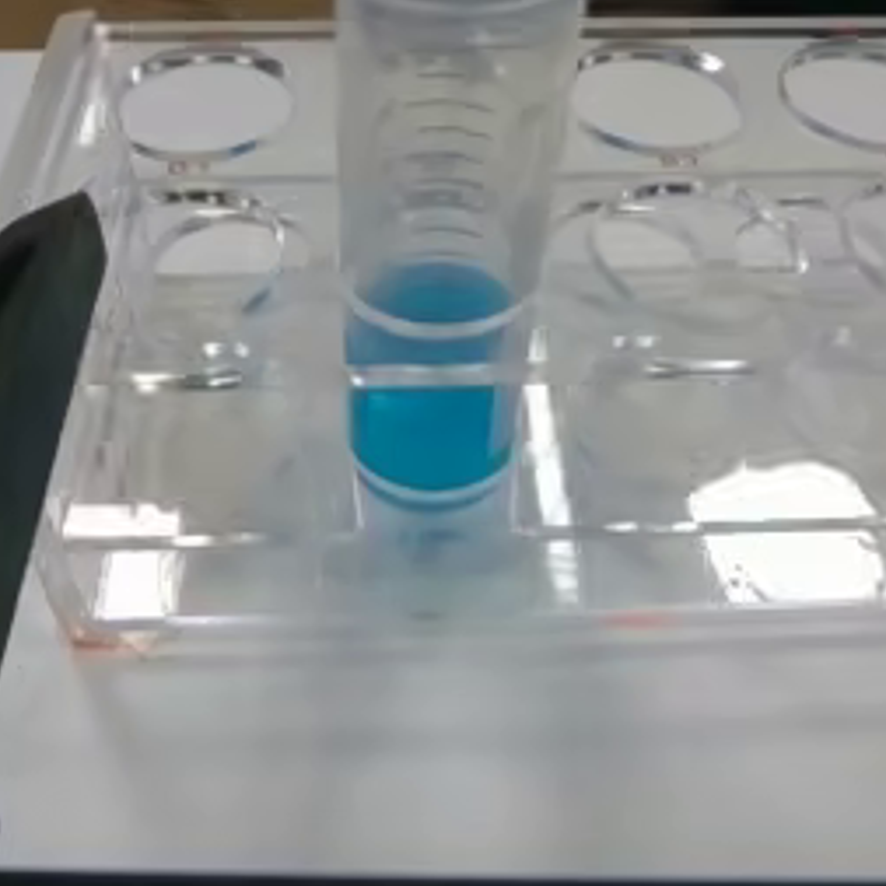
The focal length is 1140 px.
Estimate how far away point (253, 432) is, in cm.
20.7
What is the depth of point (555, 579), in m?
0.20
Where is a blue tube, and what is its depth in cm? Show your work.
Position in the image: (450, 183)
Endpoints: (337, 180), (551, 180)
Size in the image = 551 - 337 = 214 px
Actual size: about 2.6 cm
Distance = focal length * actual size / size in the image = 1140 * 2.6 / 214 = 13.9 cm
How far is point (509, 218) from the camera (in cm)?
13.8
